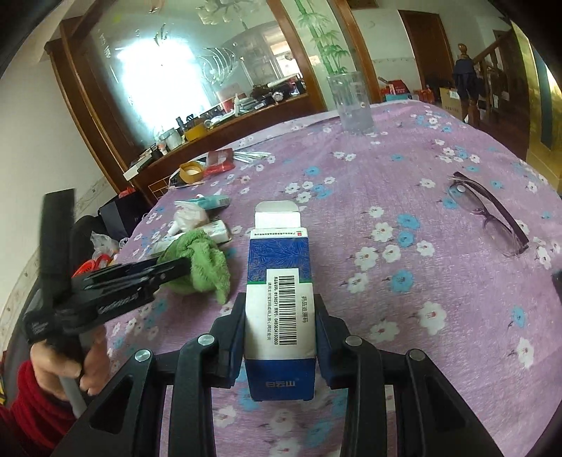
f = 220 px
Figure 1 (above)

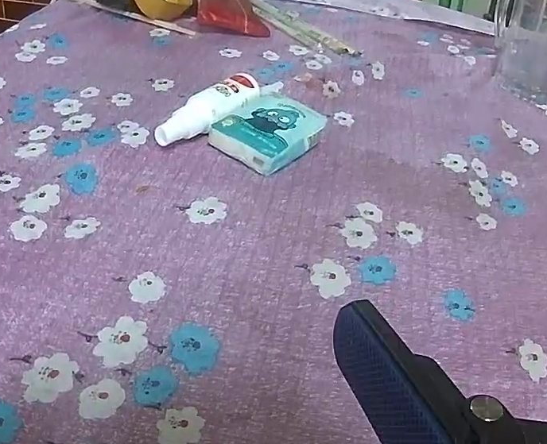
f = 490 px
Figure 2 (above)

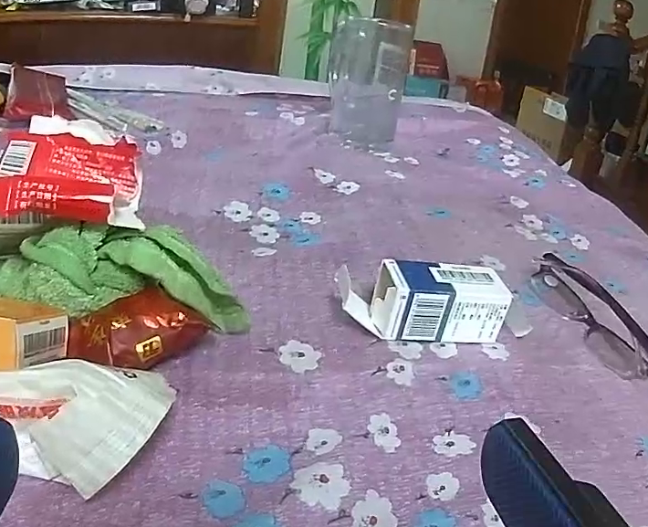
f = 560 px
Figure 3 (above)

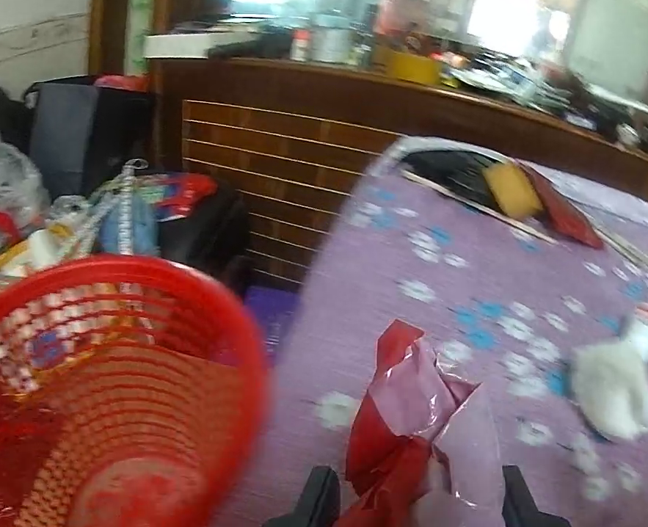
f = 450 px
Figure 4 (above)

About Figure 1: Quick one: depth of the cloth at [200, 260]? 20.5 cm.
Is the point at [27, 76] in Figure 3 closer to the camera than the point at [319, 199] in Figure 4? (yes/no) Yes.
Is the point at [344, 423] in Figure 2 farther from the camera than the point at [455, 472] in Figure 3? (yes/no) No.
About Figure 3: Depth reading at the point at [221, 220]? 42.0 cm.
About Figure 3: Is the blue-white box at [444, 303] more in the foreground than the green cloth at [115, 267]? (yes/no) No.
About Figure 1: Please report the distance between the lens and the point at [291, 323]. 9.5 cm.
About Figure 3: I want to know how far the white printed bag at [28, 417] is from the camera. 18.4 cm.
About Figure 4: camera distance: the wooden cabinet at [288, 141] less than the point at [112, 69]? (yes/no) Yes.
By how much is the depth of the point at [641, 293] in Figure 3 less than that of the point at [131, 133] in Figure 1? 69.4 cm.
